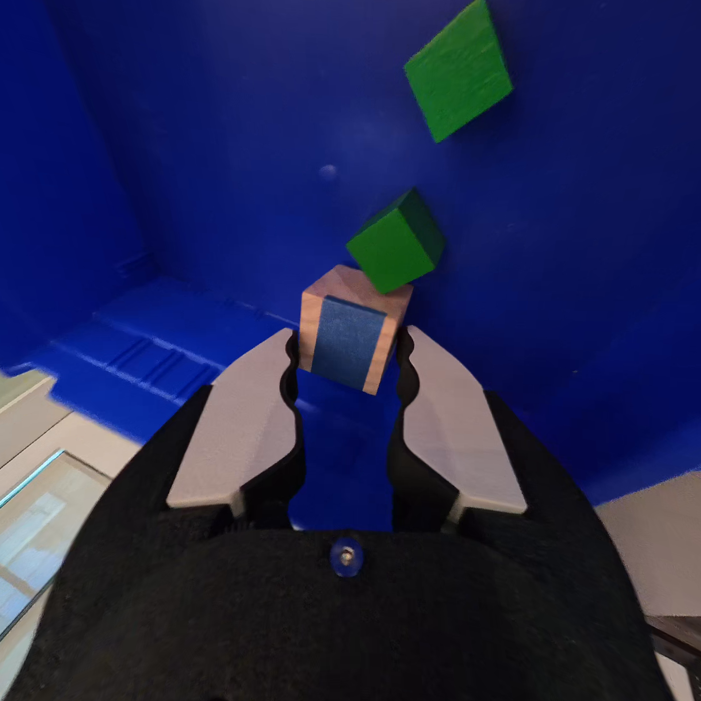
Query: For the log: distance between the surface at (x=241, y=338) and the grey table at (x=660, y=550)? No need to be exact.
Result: Approximately 0.32 m
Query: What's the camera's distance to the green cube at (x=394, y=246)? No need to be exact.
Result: Approximately 0.10 m
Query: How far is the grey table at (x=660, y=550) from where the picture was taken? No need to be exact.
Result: Approximately 0.20 m
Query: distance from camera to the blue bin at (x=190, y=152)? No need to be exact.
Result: Approximately 0.14 m
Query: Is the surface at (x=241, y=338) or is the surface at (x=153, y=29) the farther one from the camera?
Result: The surface at (x=241, y=338)
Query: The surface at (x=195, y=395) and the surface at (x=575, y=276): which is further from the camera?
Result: The surface at (x=575, y=276)
